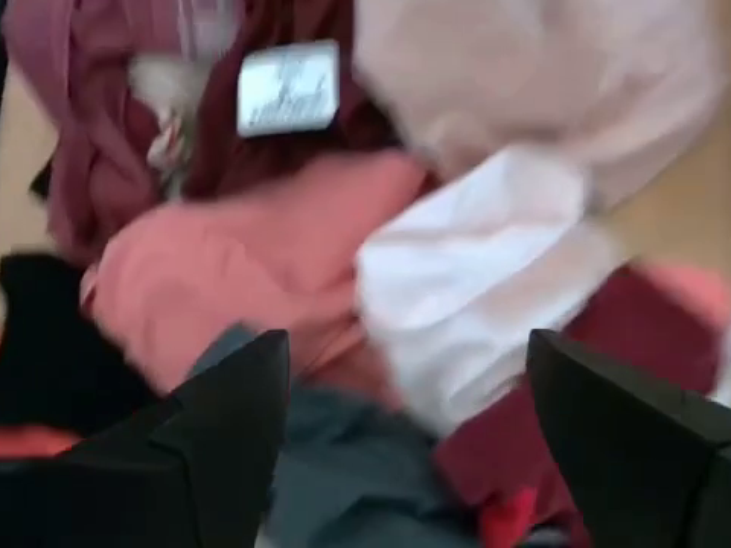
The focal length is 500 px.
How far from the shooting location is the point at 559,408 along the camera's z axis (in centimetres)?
9.3

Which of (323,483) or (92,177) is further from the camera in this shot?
(92,177)

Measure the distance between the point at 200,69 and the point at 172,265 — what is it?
10.7 centimetres

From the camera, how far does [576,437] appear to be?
87 mm

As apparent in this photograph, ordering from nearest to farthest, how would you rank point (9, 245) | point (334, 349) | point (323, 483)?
1. point (323, 483)
2. point (334, 349)
3. point (9, 245)

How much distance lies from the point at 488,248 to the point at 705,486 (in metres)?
0.15

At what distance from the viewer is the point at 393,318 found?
20.2 centimetres

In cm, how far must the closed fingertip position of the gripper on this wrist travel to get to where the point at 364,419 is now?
11.9

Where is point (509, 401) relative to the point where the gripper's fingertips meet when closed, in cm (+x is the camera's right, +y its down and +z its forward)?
(4.8, 3.3, 9.2)

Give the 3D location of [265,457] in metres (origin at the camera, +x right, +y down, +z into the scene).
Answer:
(-0.018, 0.034, 0.091)

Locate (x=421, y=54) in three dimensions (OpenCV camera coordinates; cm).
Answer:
(2.7, -10.5, 23.7)

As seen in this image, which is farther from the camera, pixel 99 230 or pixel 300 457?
pixel 99 230

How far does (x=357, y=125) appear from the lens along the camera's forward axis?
250 mm

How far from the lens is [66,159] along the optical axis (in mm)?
267

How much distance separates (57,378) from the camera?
278 millimetres

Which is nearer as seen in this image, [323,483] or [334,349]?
[323,483]

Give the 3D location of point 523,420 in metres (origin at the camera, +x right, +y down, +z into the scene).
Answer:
(0.062, 0.058, 0.196)

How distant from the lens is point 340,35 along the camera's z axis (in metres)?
0.25

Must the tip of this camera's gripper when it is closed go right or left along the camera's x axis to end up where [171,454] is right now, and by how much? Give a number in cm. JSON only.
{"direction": "left", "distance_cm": 3.3}

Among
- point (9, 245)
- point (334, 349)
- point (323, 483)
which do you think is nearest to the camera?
point (323, 483)

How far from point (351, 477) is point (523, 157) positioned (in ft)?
0.53

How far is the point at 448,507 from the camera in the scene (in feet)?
0.62

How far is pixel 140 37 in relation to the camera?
251mm

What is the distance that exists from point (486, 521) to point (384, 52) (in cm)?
20.9

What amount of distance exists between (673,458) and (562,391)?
2.7 centimetres

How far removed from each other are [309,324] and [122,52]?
0.562 feet

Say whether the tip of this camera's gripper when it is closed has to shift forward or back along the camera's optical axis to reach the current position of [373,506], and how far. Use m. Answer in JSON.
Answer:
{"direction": "forward", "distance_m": 0.074}
